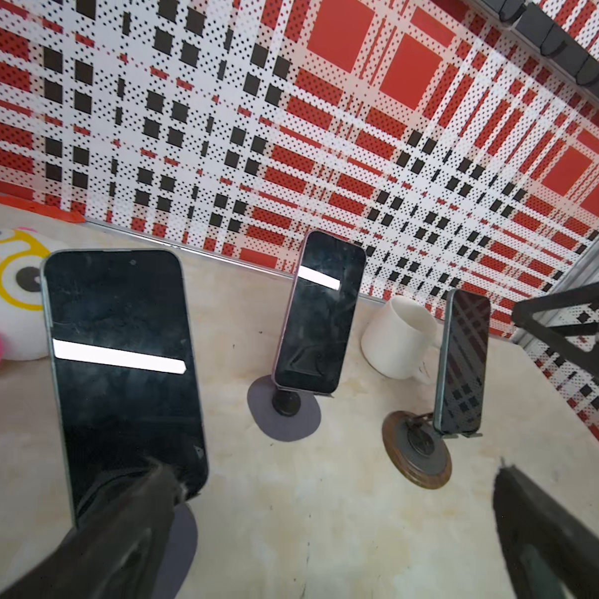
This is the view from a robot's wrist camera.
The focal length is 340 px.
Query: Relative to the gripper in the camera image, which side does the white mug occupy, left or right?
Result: right
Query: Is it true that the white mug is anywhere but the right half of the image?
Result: no
